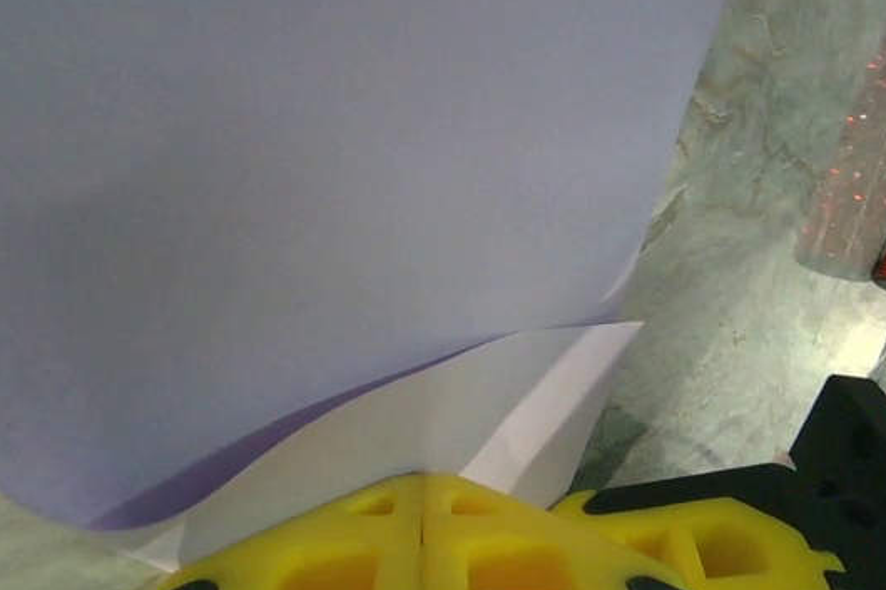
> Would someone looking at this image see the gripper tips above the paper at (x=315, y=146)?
No.
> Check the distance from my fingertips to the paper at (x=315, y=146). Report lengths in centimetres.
The paper at (x=315, y=146) is 5.7cm away.
